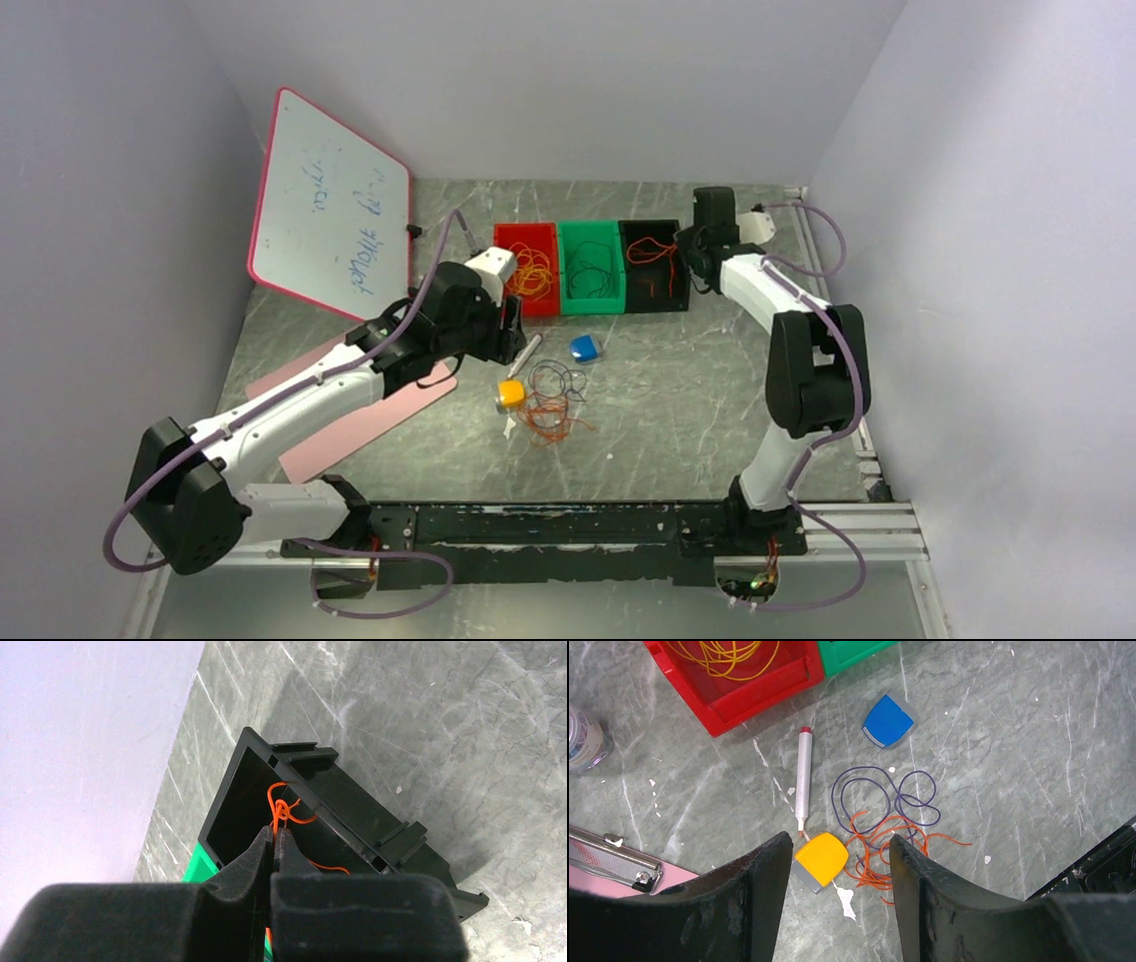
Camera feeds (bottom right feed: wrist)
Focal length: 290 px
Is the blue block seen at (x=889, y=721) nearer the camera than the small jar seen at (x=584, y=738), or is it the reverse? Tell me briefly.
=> Should be the small jar.
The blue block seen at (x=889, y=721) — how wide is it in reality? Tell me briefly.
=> Approximately 5.6 cm.
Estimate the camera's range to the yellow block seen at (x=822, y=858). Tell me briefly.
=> I'd estimate 28.2 cm.
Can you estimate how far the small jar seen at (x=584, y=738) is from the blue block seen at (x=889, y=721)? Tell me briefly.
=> About 26.4 cm apart.
